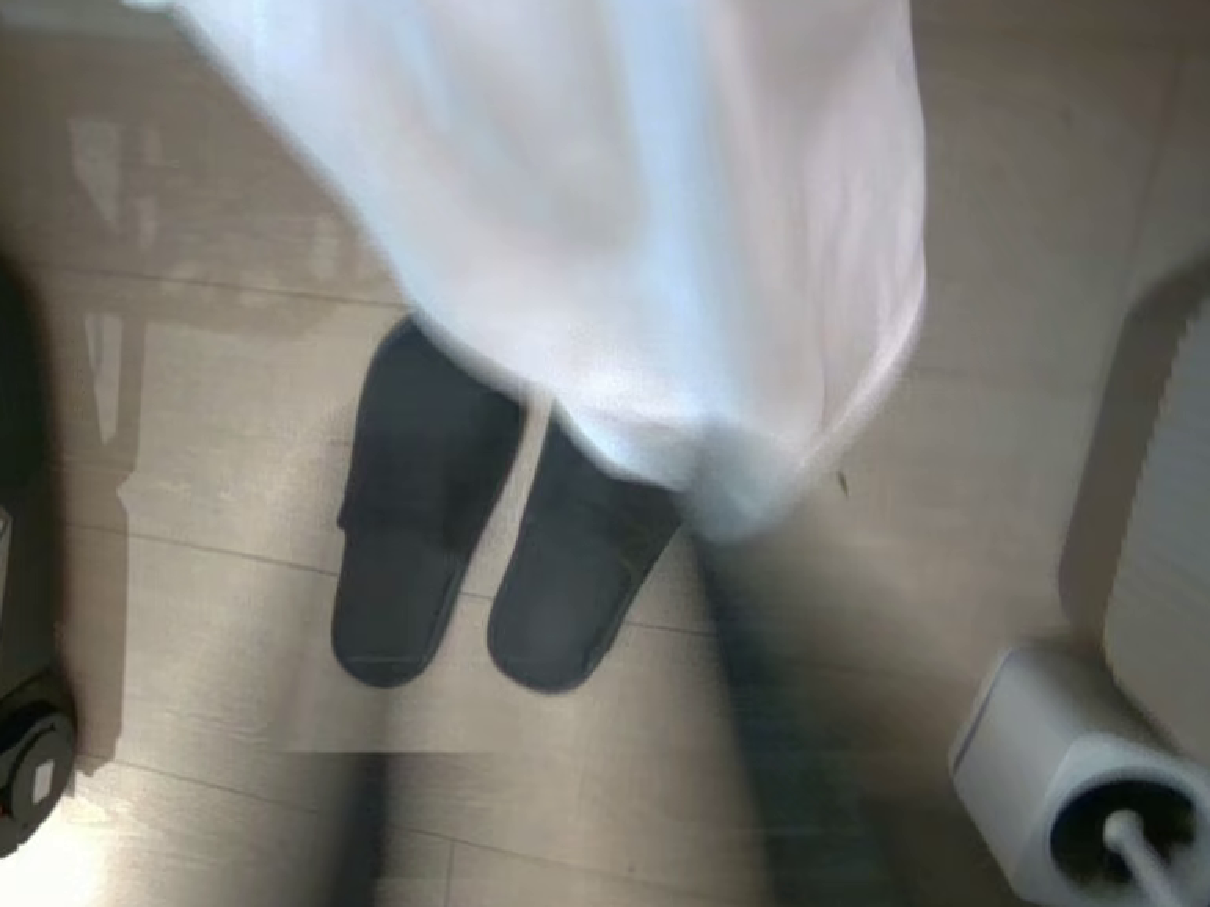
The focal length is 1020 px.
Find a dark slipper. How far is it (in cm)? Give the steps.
Pixel: (437, 422)
Opposite edges: (347, 485), (478, 538)
Span in pixels = sqrt((478 - 347)**2 + (538 - 485)**2) = 141 px
Physical span ~ 10.5 cm
Depth = focal length * physical span / span in pixels = 1020 * 10.5 / 141 = 76.0 cm
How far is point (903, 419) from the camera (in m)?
0.677
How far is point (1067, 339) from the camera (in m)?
0.641
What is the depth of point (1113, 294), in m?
0.626
